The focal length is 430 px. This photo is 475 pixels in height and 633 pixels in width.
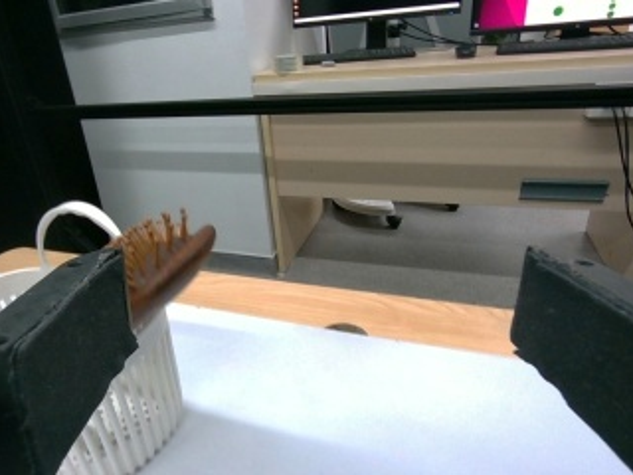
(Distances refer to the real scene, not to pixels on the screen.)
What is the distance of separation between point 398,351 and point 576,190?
3.746 ft

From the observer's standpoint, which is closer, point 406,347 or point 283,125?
point 406,347

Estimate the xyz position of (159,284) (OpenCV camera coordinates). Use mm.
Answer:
(-72, 21, 192)

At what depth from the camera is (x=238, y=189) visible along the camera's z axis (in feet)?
4.996

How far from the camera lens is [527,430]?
0.294 m

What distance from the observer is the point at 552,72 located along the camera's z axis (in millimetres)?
1090

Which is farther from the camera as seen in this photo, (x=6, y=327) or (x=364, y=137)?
(x=364, y=137)

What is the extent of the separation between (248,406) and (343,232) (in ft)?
5.366

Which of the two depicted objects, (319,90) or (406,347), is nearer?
(406,347)

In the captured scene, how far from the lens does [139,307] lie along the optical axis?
18.5 cm

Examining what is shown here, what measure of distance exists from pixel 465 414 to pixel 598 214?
1.662m

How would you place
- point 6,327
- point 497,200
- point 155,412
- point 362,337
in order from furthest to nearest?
point 497,200
point 362,337
point 155,412
point 6,327

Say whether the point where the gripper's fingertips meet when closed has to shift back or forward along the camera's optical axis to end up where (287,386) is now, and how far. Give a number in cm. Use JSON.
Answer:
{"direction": "forward", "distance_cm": 22.1}

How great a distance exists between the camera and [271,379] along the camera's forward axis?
34.2 cm

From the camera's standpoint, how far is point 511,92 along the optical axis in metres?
0.909

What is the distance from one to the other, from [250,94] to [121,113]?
400mm

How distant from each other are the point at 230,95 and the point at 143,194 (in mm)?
548

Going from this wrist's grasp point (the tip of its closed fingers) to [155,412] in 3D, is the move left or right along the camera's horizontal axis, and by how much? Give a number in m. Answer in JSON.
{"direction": "left", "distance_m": 0.104}

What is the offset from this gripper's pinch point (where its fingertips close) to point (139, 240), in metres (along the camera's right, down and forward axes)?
(-0.095, -0.007, 0.111)

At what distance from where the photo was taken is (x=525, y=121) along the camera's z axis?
1.206 m

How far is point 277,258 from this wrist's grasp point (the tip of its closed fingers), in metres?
1.526

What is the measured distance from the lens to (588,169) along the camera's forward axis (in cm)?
122.0

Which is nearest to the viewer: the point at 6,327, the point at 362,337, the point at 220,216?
the point at 6,327

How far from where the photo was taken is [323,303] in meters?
0.466

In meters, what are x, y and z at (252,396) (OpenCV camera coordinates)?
(-0.050, 0.122, 0.325)

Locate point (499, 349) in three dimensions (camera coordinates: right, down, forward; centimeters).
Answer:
(16.1, 9.9, 39.2)

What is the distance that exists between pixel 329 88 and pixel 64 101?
2.782 ft
